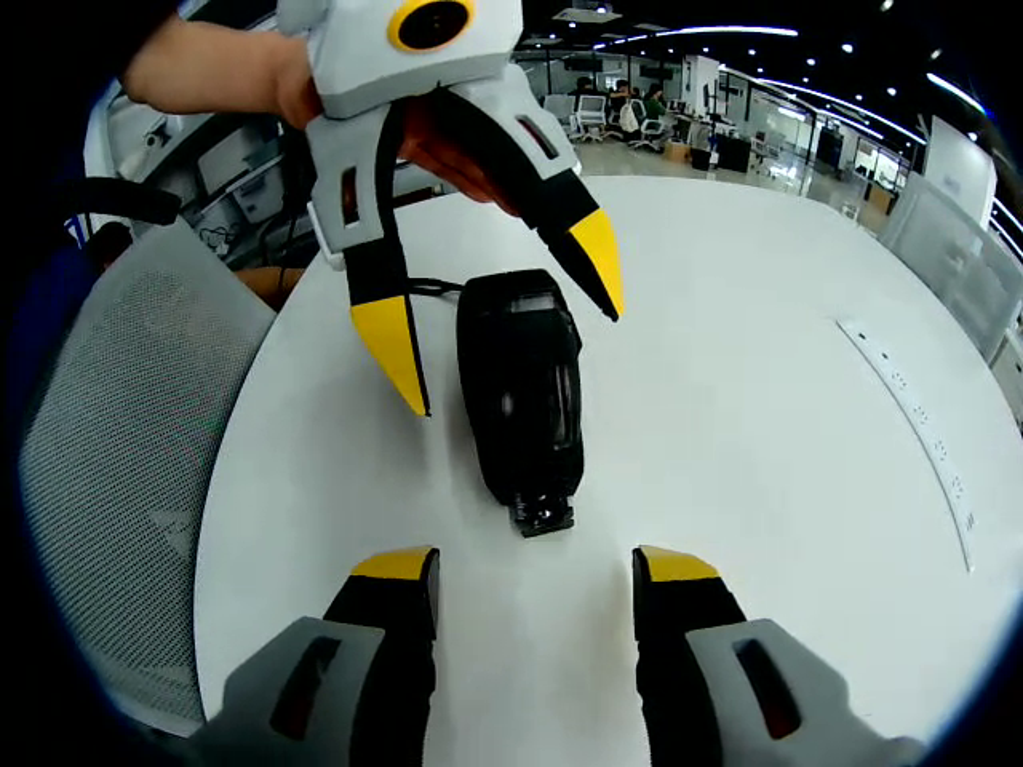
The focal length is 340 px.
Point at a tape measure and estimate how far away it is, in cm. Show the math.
Pixel: (521, 392)
Edges: (466, 404), (581, 402)
Span in the image = √((581 - 466)² + (404 - 402)²) = 115 px
Physical span ≈ 4.4 cm
Depth = focal length · physical span / span in the image = 340 · 4.4 / 115 = 13.0 cm
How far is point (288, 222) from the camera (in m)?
0.832
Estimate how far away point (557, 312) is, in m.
0.119
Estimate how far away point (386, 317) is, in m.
0.112
